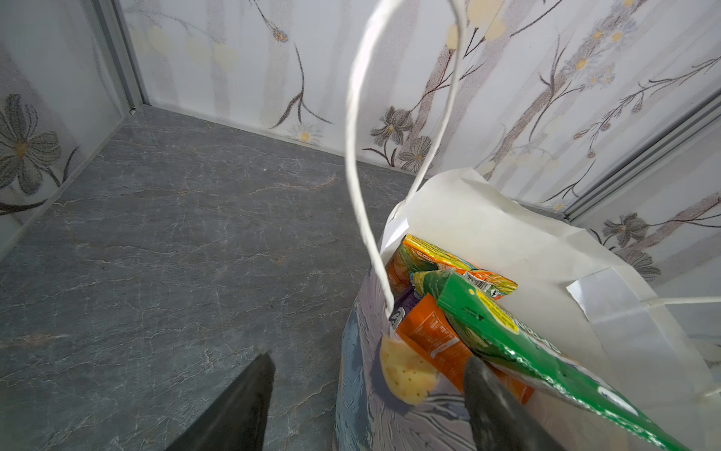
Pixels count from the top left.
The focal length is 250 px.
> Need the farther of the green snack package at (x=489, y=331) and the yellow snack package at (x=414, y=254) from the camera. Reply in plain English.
The yellow snack package is farther.
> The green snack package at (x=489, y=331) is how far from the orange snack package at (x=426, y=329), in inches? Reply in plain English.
~1.4 inches
